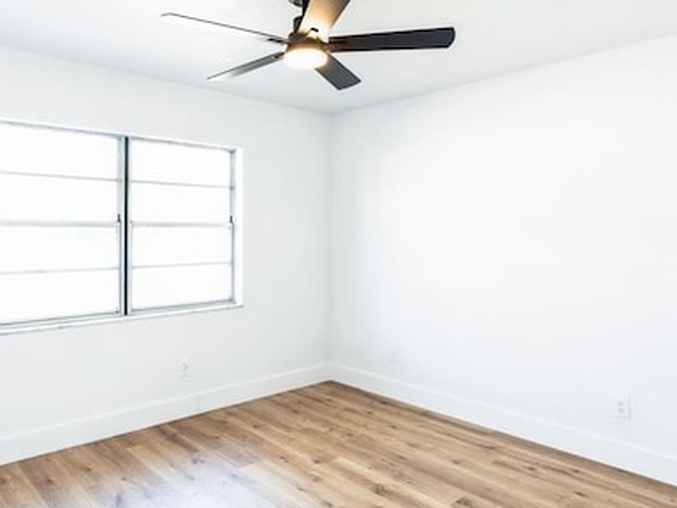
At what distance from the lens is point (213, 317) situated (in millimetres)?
4066

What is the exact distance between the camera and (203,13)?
2.54 metres

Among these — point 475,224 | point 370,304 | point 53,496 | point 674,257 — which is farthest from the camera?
point 370,304

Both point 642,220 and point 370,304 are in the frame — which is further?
point 370,304

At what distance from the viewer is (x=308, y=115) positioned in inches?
186

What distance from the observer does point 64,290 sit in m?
3.31

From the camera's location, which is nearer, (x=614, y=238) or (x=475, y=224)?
(x=614, y=238)

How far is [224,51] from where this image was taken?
3.06 metres

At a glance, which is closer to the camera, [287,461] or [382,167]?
[287,461]

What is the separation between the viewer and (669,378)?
316cm

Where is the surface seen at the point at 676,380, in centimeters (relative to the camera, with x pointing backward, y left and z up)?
(-314, -190, -71)

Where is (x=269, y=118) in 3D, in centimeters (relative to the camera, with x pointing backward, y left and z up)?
(-439, 62, 120)

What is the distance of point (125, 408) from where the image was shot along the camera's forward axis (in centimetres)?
351

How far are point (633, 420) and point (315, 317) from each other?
8.50ft

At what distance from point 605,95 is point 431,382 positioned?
2.42 meters

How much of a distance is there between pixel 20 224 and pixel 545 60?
11.8 ft

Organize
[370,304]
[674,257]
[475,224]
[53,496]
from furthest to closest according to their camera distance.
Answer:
[370,304], [475,224], [674,257], [53,496]

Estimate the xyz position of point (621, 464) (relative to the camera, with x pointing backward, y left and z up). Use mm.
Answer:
(-3304, -1684, -1266)

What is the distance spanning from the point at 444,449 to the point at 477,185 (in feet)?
6.25

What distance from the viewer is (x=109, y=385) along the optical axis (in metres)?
3.44

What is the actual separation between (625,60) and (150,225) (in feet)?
11.0

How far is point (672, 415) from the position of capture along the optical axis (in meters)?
3.15

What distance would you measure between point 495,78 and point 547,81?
1.26 ft
